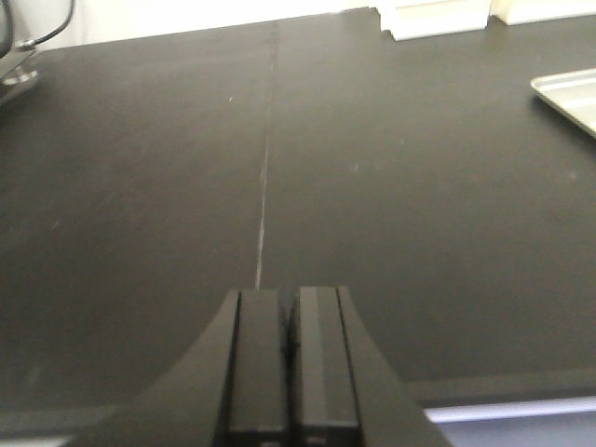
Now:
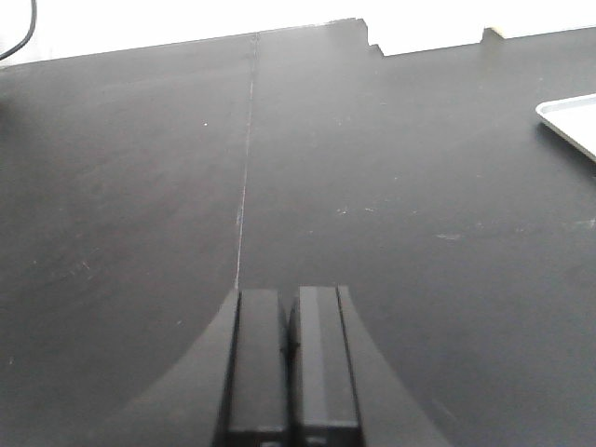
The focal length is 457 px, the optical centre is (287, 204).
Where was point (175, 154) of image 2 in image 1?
[203, 124]
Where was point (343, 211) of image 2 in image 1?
[354, 169]
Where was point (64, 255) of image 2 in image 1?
[111, 203]
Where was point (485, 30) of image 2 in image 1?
[490, 17]
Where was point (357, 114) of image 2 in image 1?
[368, 90]
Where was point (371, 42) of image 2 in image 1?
[383, 28]
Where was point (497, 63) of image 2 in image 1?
[500, 46]
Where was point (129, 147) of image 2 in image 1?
[162, 118]
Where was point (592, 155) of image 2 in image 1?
[578, 121]
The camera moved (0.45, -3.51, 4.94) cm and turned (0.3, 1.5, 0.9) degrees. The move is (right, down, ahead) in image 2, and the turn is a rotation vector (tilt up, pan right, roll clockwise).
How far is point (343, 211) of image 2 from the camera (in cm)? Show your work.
In image 1: (354, 169)
Lens distortion: small
Corrected for the turn = (354, 169) rotated by (-0.3, -1.5, -0.9) degrees = (341, 171)
Parallax in y = 171 - 211 = -40 px
Pixels from centre = 171 - 204 = -33 px
Depth = (focal length * move down - pixels from centre * move ahead) / parallax = (457 * (-3.51) - (-33) * 4.94) / (-40) = (-1604.07 - (-163.02)) / (-40) = -1441.05 / (-40) = 36.0 cm
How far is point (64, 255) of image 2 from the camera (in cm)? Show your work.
In image 1: (111, 203)
Lens distortion: small
Corrected for the turn = (111, 203) rotated by (-0.3, -1.5, -0.9) degrees = (97, 208)
Parallax in y = 208 - 255 = -47 px
Pixels from centre = 208 - 204 = 4 px
Depth = (focal length * move down - pixels from centre * move ahead) / parallax = (457 * (-3.51) - 4 * 4.94) / (-47) = (-1604.07 - 19.76) / (-47) = -1623.83 / (-47) = 34.5 cm
